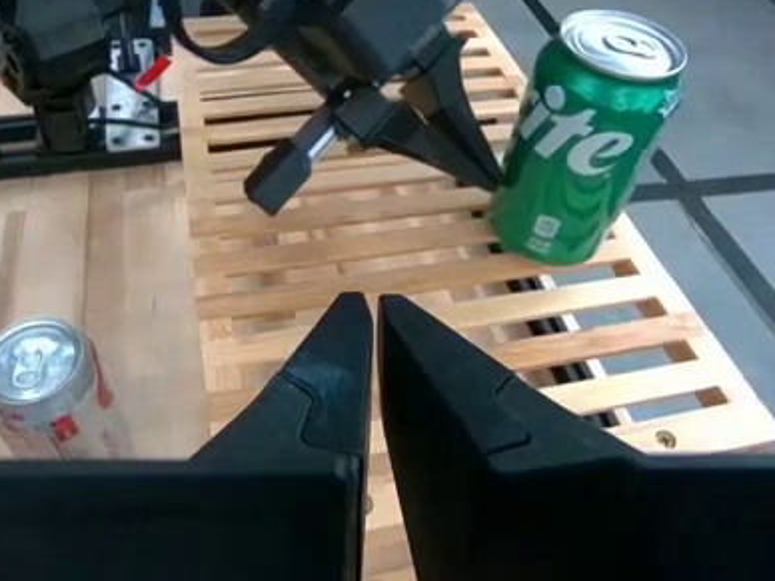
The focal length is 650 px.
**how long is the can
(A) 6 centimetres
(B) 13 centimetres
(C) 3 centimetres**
(B)

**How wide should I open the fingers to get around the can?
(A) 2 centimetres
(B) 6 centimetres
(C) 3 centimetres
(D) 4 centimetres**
(B)

